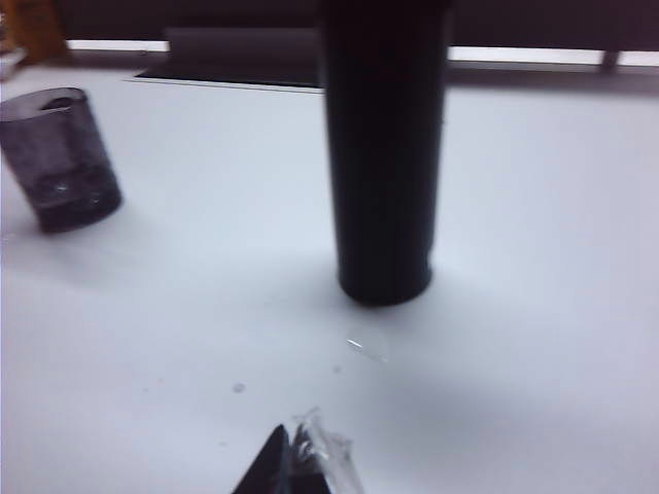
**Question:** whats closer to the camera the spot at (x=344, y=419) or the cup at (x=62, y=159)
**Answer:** The spot at (x=344, y=419)

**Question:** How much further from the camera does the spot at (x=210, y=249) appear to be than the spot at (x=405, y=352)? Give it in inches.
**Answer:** Approx. 3.8 inches

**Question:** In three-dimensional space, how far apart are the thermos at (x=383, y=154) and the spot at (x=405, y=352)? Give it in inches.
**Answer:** Approx. 4.4 inches

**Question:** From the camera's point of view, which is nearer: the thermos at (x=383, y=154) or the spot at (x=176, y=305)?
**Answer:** The thermos at (x=383, y=154)

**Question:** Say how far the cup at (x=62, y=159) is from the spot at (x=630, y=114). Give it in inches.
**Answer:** Approx. 21.3 inches

